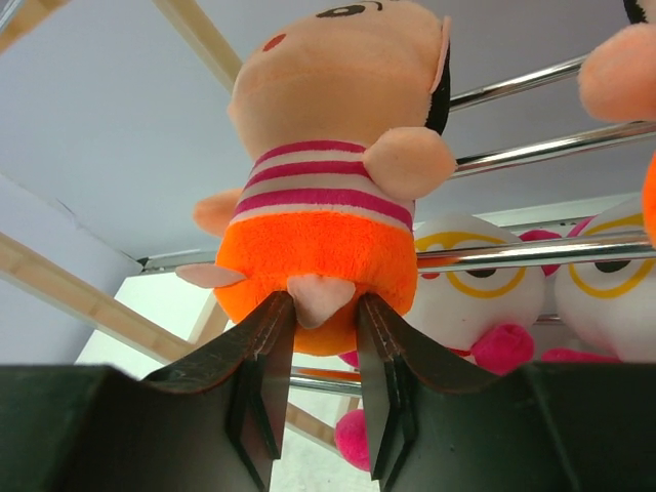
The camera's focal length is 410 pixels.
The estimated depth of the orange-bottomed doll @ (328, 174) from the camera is 144 millimeters.
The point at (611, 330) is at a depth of 211 millimeters.
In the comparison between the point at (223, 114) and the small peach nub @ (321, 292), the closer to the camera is the small peach nub @ (321, 292).
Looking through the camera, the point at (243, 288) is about 139 millimeters away.
